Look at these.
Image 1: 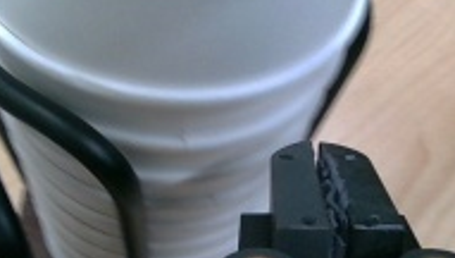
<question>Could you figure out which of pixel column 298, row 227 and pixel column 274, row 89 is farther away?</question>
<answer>Pixel column 274, row 89</answer>
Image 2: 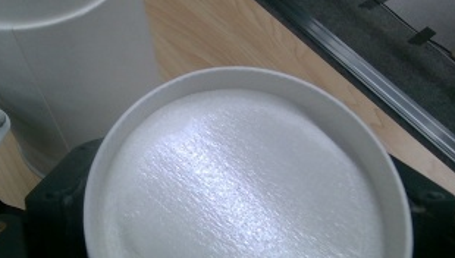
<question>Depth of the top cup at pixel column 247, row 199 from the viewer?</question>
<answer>2.9 in</answer>
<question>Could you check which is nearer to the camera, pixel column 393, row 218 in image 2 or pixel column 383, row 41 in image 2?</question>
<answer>Pixel column 393, row 218 in image 2</answer>
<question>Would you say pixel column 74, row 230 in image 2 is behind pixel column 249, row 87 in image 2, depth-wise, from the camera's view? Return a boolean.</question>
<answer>False</answer>
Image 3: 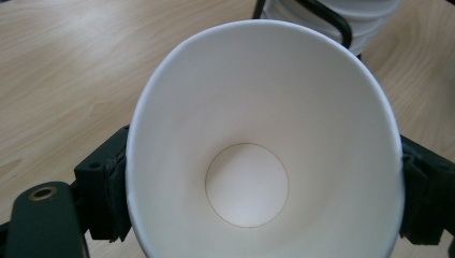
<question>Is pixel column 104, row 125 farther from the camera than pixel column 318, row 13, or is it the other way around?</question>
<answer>Pixel column 104, row 125</answer>
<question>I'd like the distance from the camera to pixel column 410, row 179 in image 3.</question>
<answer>2.6 in</answer>
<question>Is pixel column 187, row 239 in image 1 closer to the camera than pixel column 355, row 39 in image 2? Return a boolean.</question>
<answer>True</answer>
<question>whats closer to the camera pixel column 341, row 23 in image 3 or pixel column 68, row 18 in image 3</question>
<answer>Pixel column 341, row 23 in image 3</answer>
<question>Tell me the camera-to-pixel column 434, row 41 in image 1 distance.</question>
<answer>13.1 in</answer>
